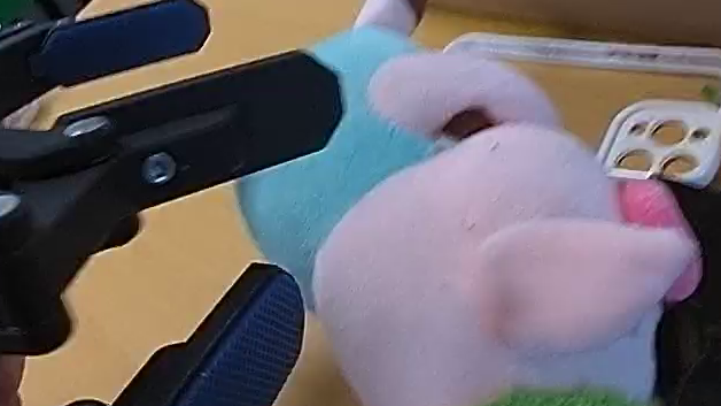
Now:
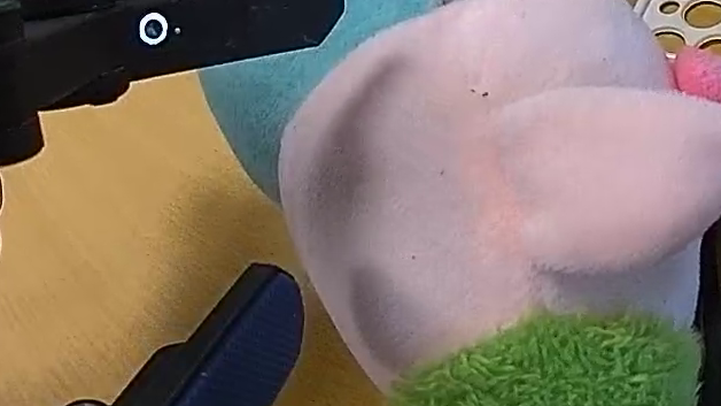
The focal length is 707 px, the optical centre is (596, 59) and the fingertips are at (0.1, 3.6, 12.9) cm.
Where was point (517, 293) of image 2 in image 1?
[502, 374]
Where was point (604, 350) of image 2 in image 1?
out of view
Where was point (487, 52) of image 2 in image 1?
[474, 192]
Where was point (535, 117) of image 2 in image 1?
[511, 242]
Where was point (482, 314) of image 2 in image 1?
[477, 390]
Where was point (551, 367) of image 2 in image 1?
out of view
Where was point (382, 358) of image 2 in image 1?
out of view
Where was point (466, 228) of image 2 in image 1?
[462, 326]
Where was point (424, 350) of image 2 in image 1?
out of view
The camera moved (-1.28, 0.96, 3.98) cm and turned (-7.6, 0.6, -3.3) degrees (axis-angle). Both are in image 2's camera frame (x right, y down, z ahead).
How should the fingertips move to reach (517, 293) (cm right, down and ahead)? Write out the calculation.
Match in image 1: (502, 374)
Lens distortion: too large to triangulate
Depth ≈ 11.2 cm
Right of the camera ≈ -1.3 cm
Down from the camera ≈ 3.9 cm
From the fingertips = (right, down, depth) - fingertips = (-1.3, 3.9, 11.2) - (0.1, 3.6, 12.9) = (-1.4, 0.3, -1.7) cm
Would the fingertips close on that exact spot? yes
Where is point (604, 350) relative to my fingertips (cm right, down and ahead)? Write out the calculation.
Match in image 1: out of view, so can't triangulate
Depth ≈ 11.2 cm
Right of the camera ≈ 0.1 cm
Down from the camera ≈ 4.9 cm
From the fingertips = (right, down, depth) - fingertips = (0.1, 4.9, 11.2) - (0.1, 3.6, 12.9) = (0.0, 1.3, -1.7) cm
Would the fingertips close on that exact spot? yes
